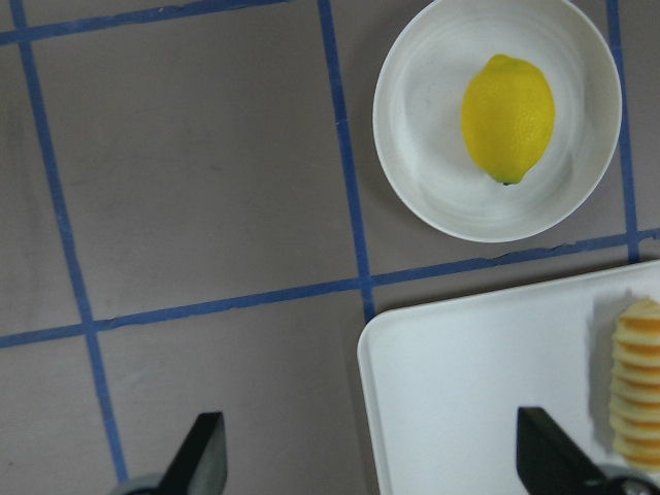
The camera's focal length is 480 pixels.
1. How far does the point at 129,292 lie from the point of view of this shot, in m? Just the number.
0.403
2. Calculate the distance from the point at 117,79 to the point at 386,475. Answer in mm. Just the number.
411
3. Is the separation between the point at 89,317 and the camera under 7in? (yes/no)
No.
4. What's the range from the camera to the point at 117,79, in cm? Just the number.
37.8
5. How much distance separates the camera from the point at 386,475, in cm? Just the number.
43.5
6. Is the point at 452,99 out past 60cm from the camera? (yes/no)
No.
